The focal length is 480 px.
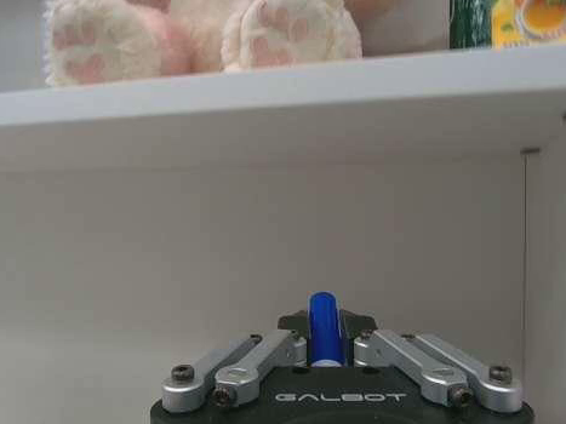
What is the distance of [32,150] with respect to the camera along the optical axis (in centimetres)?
37.5

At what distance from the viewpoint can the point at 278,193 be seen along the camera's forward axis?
466 millimetres

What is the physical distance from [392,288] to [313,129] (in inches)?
8.57

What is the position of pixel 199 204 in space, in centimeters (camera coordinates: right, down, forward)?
(-8.6, -0.8, 49.4)

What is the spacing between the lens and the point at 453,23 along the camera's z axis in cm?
28.9

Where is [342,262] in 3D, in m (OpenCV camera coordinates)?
(0.056, 0.047, 0.446)

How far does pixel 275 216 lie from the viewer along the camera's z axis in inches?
18.39

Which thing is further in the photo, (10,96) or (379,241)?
(379,241)

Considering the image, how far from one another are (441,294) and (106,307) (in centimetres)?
35.7

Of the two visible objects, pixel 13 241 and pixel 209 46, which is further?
pixel 13 241

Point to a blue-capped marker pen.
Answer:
(325, 326)

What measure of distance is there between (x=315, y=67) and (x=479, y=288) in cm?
28.7

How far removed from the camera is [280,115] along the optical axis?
230 millimetres

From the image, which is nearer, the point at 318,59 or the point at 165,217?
the point at 318,59

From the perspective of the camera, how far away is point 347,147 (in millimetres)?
338

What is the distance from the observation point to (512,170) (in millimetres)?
396

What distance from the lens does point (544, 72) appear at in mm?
176

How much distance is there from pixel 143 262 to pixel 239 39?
32.9 centimetres
